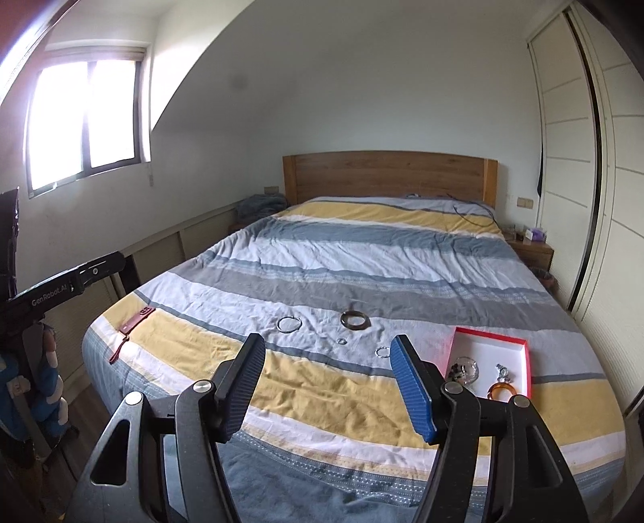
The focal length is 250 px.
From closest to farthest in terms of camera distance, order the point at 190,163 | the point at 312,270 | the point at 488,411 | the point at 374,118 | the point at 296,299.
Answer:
the point at 488,411 → the point at 296,299 → the point at 312,270 → the point at 190,163 → the point at 374,118

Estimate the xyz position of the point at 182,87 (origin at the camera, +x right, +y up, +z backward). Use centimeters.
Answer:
(-110.1, 141.6, -124.0)

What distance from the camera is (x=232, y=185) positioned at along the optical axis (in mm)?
2111

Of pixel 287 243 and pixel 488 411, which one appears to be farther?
pixel 287 243

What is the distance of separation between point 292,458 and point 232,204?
223.7 centimetres

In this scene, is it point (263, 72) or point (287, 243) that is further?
point (263, 72)

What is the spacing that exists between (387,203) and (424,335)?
1.268 metres

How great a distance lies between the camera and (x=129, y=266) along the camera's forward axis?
1254mm

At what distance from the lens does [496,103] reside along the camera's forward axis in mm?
1308

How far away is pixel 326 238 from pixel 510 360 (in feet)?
3.464

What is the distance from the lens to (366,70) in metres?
1.554

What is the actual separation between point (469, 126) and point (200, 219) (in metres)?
2.323

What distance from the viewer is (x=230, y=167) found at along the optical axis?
2023 millimetres

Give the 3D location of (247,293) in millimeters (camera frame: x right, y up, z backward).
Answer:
(-278, -69, -827)

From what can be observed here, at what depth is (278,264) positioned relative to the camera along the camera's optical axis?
3.434 ft

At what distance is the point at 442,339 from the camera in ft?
1.848

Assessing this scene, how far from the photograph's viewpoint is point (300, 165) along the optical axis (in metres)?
2.060

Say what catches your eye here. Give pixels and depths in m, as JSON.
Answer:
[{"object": "red box", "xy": [527, 363], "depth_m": 0.398}]
